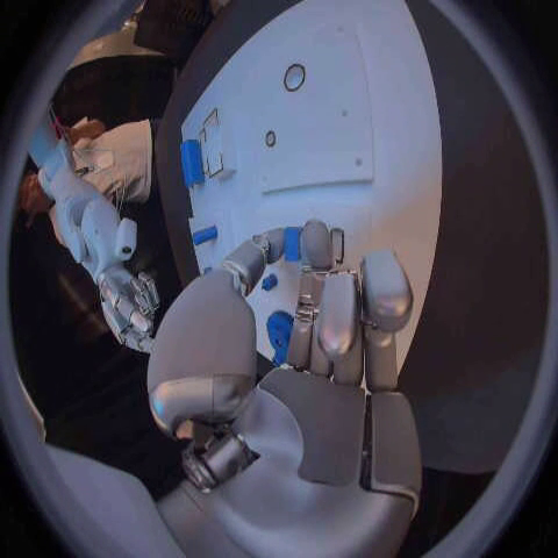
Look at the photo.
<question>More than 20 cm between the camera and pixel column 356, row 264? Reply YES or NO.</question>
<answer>NO.</answer>
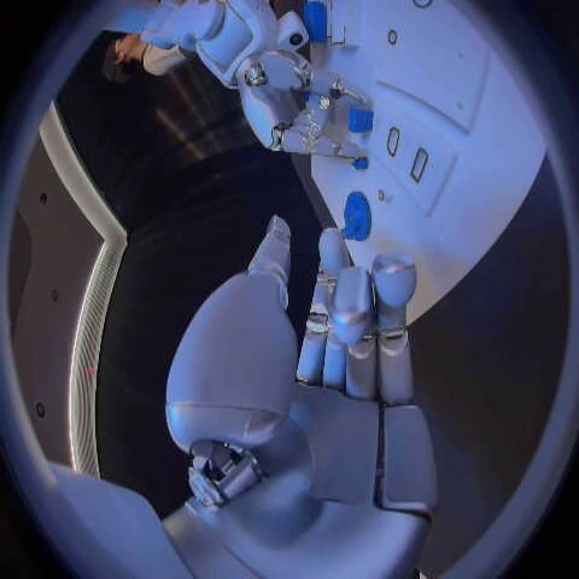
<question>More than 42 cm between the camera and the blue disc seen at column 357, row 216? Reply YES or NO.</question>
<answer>NO.</answer>
